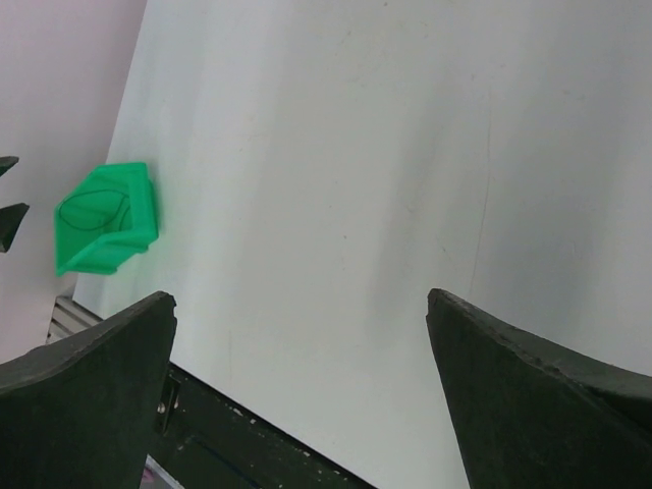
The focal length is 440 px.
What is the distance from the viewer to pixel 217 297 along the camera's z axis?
534 mm

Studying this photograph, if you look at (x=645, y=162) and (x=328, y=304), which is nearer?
(x=645, y=162)

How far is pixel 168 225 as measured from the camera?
0.62 m

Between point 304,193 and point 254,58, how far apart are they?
216 mm

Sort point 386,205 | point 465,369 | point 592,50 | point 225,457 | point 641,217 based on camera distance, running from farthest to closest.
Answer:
point 225,457 > point 386,205 > point 592,50 > point 641,217 > point 465,369

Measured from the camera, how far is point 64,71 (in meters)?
0.74

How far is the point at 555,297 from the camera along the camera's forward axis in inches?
12.80

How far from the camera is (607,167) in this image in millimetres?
319

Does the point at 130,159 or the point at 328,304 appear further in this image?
the point at 130,159

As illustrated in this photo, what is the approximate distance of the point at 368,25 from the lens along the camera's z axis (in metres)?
0.47

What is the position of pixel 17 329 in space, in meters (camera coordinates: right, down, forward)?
(-0.557, 0.154, 0.755)

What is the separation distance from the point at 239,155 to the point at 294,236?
0.15 metres

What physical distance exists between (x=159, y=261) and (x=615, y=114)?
0.55m

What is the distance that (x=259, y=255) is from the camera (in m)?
0.51

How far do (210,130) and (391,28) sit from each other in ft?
0.91

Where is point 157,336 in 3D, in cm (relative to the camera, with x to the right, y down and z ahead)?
(-5.0, 2.7, 12.6)

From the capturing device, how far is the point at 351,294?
16.73 inches
